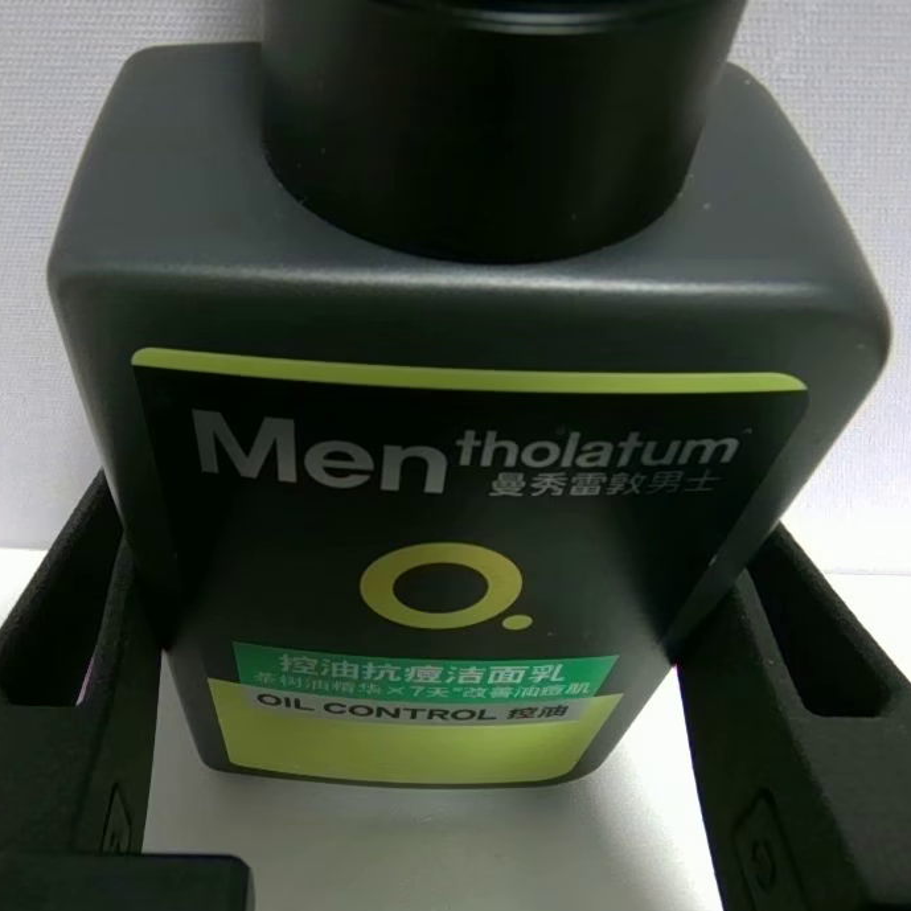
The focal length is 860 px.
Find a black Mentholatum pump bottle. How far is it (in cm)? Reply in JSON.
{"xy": [468, 306], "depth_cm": 6.2}
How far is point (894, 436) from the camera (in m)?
0.14
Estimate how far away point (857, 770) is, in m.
0.07
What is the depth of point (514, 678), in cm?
10.3
